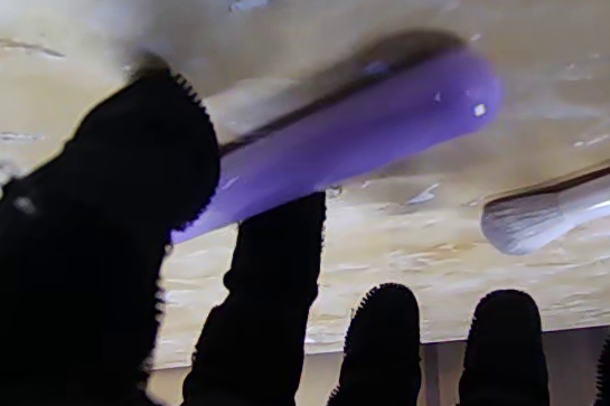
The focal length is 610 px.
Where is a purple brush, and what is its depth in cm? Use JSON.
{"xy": [433, 102], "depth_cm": 10.9}
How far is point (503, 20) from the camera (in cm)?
10.2
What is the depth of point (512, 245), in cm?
18.6
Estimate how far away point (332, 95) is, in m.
0.118
